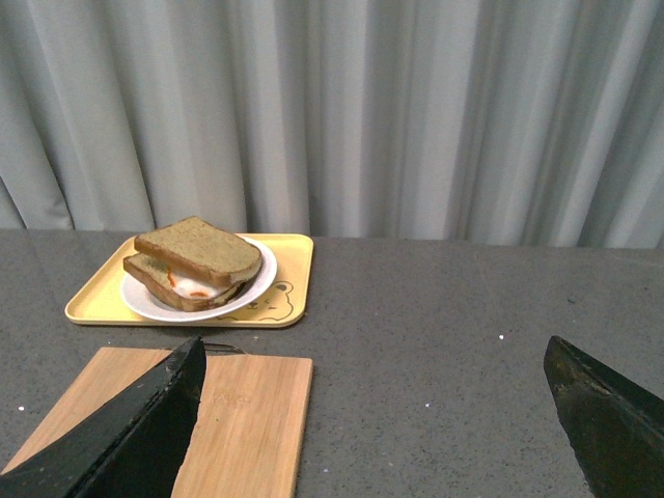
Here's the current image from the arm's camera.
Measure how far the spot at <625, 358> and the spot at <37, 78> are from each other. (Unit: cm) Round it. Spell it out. Eighty-eight centimetres
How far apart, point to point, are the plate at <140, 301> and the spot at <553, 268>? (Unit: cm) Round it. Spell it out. Fifty-nine centimetres
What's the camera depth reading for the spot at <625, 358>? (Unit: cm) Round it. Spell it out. Forty-seven centimetres
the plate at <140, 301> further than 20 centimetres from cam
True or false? True
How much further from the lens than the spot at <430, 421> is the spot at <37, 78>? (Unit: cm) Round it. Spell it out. Twenty-two centimetres
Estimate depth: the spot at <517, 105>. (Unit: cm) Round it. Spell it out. Sixty-one centimetres
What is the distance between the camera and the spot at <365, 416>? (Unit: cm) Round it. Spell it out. Forty centimetres
